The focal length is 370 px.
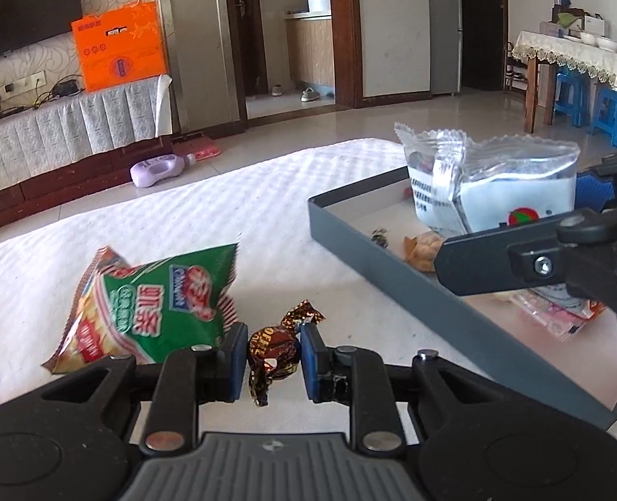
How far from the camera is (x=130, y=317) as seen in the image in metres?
0.20

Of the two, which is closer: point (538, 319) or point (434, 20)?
point (538, 319)

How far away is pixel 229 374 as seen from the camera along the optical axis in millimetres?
106

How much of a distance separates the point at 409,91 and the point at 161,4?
2078 millimetres

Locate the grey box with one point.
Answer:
[448, 302]

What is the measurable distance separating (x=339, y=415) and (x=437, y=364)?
119 millimetres

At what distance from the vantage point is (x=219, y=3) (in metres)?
1.74

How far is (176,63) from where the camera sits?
5.926ft

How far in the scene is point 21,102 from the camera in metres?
1.43

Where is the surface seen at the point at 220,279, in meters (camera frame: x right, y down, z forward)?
(-0.058, 0.020, 0.238)

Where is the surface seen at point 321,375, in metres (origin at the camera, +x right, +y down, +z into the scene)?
(0.004, 0.038, 0.109)

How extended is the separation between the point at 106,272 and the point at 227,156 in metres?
1.76

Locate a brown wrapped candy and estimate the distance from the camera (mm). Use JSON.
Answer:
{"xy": [273, 353], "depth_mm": 144}

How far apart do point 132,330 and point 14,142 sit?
1700 mm

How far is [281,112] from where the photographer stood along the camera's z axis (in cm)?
258.3

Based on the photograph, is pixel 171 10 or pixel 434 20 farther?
pixel 434 20

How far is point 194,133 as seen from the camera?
203.9cm

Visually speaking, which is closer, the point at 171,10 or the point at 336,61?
the point at 171,10

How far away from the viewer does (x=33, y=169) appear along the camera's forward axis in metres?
1.35

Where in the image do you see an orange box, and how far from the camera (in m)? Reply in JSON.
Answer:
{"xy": [121, 44], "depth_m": 1.300}
